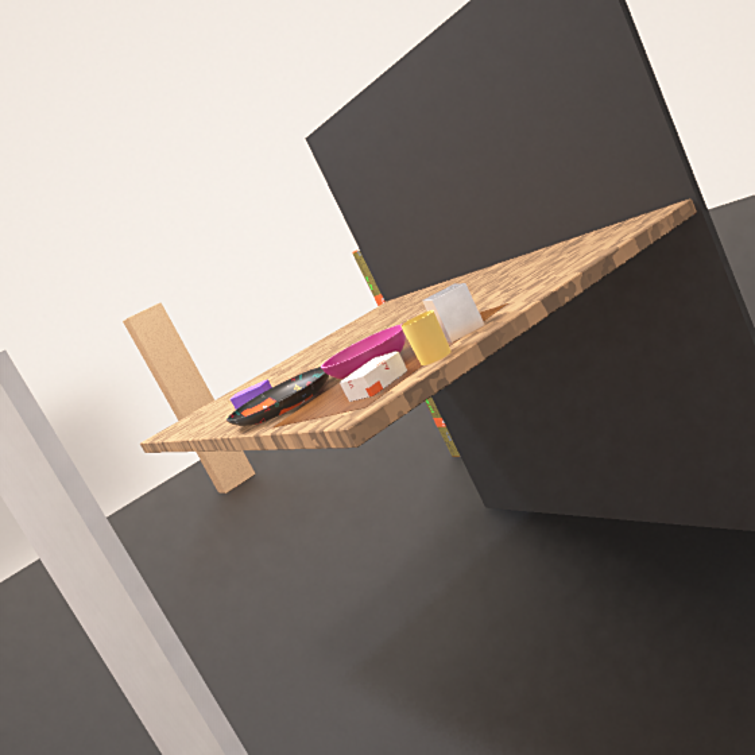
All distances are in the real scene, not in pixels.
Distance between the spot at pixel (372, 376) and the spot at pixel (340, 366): 5.3 inches
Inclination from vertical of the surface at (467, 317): 0°
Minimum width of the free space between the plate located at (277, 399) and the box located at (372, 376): 6.2 inches
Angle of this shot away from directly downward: 80°
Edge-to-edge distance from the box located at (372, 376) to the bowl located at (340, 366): 1.1 inches
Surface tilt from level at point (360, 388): 90°
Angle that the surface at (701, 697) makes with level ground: 0°
